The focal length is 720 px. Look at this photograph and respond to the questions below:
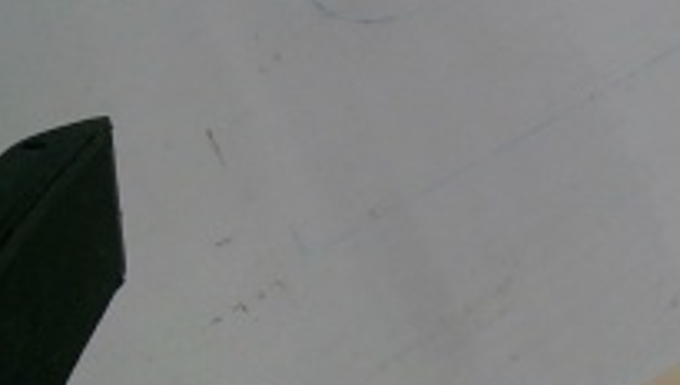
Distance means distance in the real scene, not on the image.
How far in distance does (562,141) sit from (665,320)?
9.3 centimetres

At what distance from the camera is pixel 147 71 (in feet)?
0.967

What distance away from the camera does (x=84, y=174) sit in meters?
0.086

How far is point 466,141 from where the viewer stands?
313 mm

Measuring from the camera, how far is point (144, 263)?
29.8cm

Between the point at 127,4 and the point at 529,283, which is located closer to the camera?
the point at 127,4

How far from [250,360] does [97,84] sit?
0.424ft

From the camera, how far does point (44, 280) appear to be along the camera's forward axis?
0.078m

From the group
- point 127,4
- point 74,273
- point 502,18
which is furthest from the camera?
point 502,18

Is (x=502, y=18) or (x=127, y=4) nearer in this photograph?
(x=127, y=4)

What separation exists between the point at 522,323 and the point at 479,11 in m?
0.138

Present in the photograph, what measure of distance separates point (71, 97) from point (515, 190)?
0.192 meters

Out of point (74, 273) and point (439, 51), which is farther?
point (439, 51)

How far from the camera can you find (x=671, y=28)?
1.062 feet

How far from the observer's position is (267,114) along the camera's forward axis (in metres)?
0.302

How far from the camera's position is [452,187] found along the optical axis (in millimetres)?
313

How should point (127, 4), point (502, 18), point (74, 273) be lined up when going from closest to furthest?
point (74, 273), point (127, 4), point (502, 18)

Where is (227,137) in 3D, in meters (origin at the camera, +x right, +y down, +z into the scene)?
(-0.047, -0.023, 0.300)

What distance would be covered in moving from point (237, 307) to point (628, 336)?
0.568 ft

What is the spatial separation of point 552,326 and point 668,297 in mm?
57

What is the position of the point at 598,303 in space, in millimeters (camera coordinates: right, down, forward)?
(115, 49, 324)

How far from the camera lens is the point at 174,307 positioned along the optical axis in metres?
0.301

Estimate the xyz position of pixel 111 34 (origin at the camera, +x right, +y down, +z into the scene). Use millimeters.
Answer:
(-94, -65, 292)
